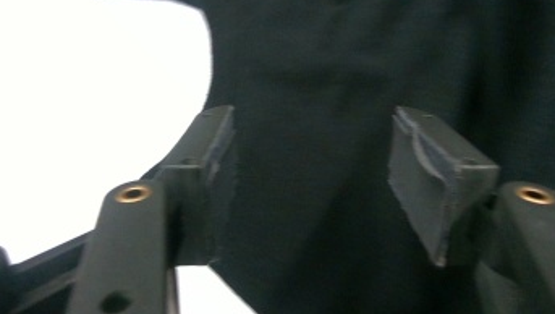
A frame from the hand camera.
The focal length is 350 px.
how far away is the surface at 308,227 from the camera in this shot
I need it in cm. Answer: 12.9
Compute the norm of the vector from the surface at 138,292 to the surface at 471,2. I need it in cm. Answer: 20.9
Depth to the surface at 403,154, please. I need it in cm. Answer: 10.0
